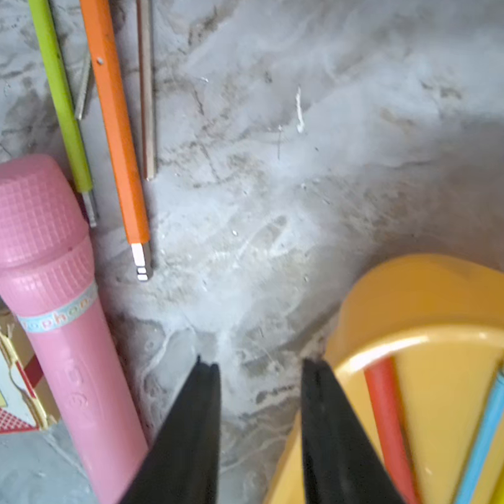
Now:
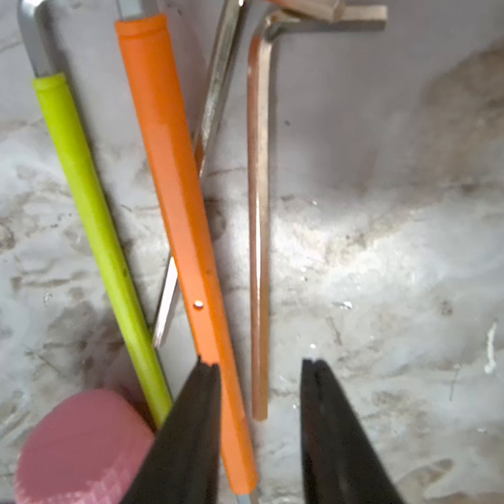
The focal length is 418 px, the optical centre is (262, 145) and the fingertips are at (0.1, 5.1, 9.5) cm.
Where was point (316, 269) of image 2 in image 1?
[183, 50]
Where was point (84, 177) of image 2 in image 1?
out of view
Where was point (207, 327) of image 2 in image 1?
[107, 82]
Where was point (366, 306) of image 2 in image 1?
[217, 80]
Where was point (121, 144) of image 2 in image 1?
out of view
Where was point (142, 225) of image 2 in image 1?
[72, 22]
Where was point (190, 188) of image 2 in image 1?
out of view
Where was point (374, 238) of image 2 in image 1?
[217, 22]
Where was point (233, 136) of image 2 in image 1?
out of view
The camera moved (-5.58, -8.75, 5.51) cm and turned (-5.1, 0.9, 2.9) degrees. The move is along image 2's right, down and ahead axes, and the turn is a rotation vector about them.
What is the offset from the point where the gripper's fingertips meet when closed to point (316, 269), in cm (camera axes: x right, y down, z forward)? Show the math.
Match in image 1: (183, 50)
Lens distortion: small
Without the rotation = (183, 50) rotated by (5.1, -0.9, -2.9) degrees = (168, 14)
Parallax in y = 14 - 269 = -255 px
Pixels from centre = 14 - 145 = -131 px
Depth = (focal length * move down - pixels from centre * move ahead) / parallax = (418 * (-8.75) - (-131) * 5.51) / (-255) = (-3657.5 - (-721.81)) / (-255) = -2935.69 / (-255) = 11.5 cm
Right of the camera ~ 1.5 cm
Down from the camera ~ 3.2 cm
Offset = (right, down, depth) - fingertips = (1.5, 3.2, 11.5) - (0.1, 5.1, 9.5) = (1.4, -1.9, 2.0) cm
Between the fingers? no
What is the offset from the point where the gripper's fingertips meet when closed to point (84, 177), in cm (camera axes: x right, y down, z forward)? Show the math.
Match in image 1: out of view, so can't triangulate
Depth ~ 11.7 cm
Right of the camera = (x - centre x) * depth / focal length = (84 - 262) * 11.7 / 418 = -5.0 cm
Down from the camera = (y - centre y) * depth / focal length = (177 - 145) * 11.7 / 418 = 0.9 cm
Offset = (right, down, depth) - fingertips = (-5.0, 0.9, 11.7) - (0.1, 5.1, 9.5) = (-5.1, -4.2, 2.2) cm
Between the fingers? no
